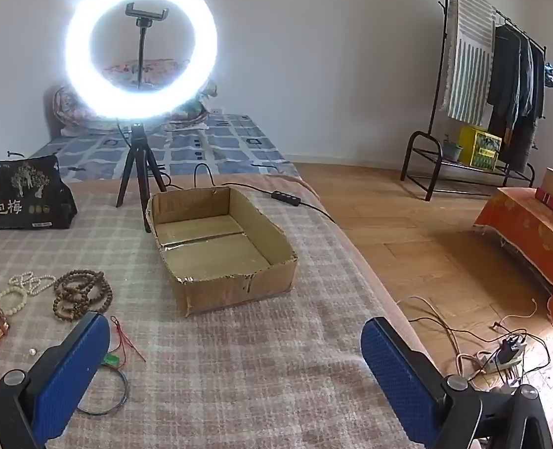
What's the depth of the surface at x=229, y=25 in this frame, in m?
The camera is 1.485m from the surface at x=229, y=25.
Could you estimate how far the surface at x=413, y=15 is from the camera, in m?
Roughly 1.637m from the viewpoint.
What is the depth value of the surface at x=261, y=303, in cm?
Looks like 41.1cm.
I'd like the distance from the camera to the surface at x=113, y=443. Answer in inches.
About 8.0in from the camera.
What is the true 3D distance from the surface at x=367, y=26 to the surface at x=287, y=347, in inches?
They're about 80.0in apart.
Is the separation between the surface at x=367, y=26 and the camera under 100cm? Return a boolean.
false
